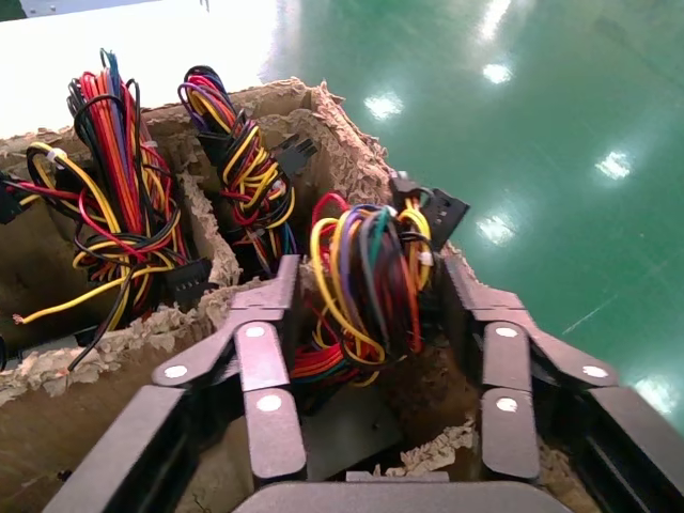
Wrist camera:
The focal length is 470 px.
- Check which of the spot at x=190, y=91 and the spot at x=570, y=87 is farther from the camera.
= spot at x=570, y=87
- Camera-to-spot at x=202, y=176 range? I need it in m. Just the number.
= 0.24
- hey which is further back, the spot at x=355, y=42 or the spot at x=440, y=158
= spot at x=355, y=42
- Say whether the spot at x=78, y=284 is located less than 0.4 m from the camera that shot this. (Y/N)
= Y.
